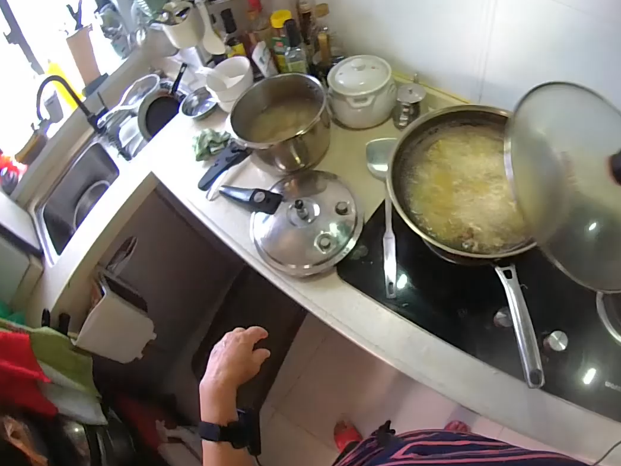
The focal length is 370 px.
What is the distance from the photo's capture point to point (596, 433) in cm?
42.9

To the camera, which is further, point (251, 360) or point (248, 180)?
point (248, 180)

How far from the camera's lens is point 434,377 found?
565 mm

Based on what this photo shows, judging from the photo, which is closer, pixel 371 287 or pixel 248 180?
pixel 371 287

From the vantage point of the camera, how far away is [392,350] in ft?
2.013

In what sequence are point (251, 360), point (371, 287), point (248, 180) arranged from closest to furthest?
point (251, 360), point (371, 287), point (248, 180)

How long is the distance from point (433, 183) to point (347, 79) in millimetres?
339

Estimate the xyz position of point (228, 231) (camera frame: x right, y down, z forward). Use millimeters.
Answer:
(-188, -1, 819)

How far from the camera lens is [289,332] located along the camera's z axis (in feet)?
4.584

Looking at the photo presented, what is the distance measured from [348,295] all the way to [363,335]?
84mm

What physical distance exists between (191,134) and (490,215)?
83.3cm

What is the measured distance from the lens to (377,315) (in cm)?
65.4

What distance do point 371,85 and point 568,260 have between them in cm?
58.1

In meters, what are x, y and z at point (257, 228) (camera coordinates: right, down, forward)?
(-0.116, -0.009, 0.783)

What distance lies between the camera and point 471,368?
0.556 metres

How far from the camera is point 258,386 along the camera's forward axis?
1327 millimetres

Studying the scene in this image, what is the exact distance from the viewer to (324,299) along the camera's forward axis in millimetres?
695

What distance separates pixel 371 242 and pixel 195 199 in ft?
1.530

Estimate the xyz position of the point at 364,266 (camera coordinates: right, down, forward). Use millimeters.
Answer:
(102, 64, 694)

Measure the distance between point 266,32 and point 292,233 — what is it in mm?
536

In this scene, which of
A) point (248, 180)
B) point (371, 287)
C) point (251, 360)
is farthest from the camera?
point (248, 180)

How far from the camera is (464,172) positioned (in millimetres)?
625
